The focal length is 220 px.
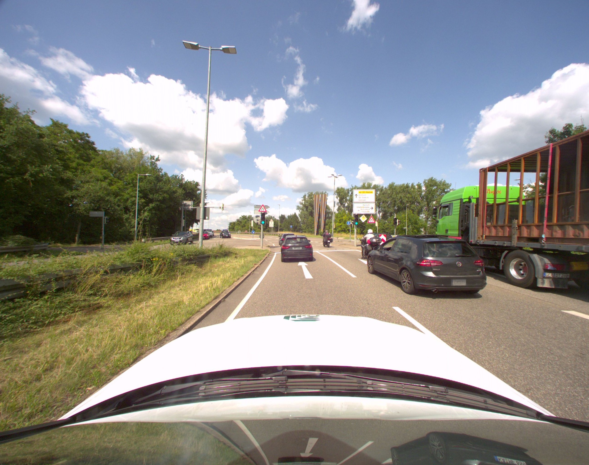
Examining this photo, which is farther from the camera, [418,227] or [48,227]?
[418,227]

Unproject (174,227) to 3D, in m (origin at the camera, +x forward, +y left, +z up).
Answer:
(43.95, 24.75, 0.73)

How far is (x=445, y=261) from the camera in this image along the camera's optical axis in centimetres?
494

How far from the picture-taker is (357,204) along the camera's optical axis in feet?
74.2

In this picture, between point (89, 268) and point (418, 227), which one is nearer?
point (89, 268)

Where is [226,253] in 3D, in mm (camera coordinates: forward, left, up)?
(12683, 4135, -1246)

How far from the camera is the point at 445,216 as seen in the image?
34.2ft

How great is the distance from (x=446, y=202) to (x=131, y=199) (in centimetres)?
3642

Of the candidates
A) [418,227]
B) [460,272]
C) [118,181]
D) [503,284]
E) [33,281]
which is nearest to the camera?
[33,281]

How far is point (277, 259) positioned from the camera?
12836 mm

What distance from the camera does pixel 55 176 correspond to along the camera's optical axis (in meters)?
15.5

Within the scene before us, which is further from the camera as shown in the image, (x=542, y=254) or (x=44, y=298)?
(x=542, y=254)

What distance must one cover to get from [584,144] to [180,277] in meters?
10.5

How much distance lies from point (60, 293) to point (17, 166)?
17727 millimetres

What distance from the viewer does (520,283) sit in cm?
628

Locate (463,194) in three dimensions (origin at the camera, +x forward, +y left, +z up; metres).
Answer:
(9.16, -6.86, 1.50)

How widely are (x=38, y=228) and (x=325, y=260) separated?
3131cm

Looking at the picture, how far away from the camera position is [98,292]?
418 centimetres

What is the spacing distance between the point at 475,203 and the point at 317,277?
259 inches

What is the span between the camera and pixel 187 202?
3763cm

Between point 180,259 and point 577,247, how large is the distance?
35.5ft

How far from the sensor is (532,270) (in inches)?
239

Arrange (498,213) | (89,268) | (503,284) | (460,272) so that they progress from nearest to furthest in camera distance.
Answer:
(89,268) < (460,272) < (503,284) < (498,213)
